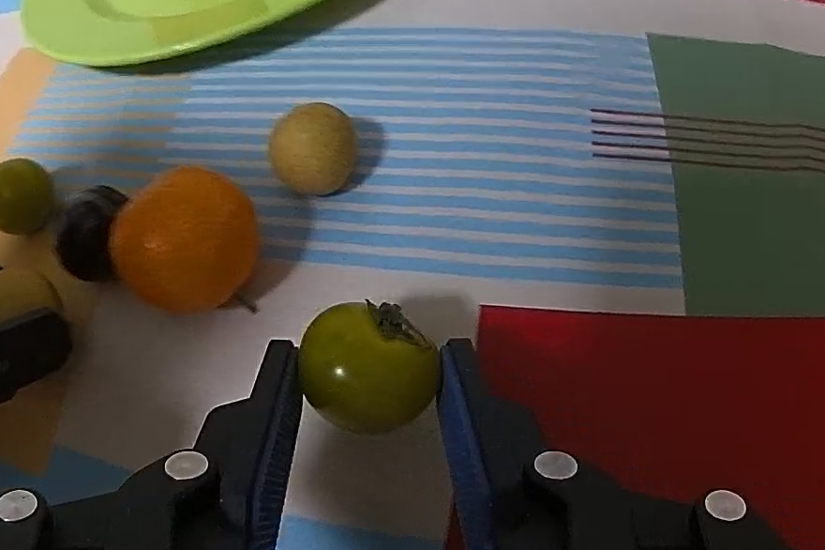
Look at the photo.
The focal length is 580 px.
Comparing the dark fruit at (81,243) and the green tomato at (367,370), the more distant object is the dark fruit.
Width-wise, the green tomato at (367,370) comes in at 2.8 centimeters.
